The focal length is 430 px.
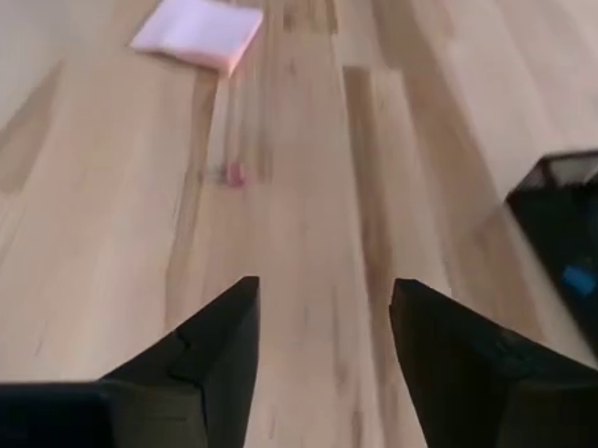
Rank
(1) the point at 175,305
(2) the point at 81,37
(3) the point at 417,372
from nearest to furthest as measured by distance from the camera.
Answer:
(3) the point at 417,372, (1) the point at 175,305, (2) the point at 81,37

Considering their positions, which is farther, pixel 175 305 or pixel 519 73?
pixel 519 73

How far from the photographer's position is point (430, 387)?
82mm

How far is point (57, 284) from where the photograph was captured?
0.20m

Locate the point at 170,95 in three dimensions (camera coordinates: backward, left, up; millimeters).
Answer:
(-276, 84, 84)

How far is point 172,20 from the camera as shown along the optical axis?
313mm

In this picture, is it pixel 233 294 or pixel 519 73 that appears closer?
pixel 233 294

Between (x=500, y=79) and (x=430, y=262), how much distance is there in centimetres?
18.6

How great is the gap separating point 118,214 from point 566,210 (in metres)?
0.24

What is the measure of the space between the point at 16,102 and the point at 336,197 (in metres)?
0.20

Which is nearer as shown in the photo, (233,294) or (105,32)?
(233,294)

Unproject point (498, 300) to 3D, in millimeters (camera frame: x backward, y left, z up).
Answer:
(-221, -102, -39)

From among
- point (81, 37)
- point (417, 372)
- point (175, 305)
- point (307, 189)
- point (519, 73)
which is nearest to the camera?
point (417, 372)

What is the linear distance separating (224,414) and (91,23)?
1.087ft

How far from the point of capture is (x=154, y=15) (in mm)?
318

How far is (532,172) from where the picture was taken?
23.8 cm

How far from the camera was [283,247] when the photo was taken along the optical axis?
223 millimetres

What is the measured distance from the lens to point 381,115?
0.952 ft

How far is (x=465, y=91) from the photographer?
1.036 ft

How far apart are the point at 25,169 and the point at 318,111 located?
0.583ft

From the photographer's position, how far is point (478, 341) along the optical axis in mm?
70

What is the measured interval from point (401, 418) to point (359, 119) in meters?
0.18

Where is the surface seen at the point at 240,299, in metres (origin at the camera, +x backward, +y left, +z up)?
(-0.089, 0.012, -0.016)
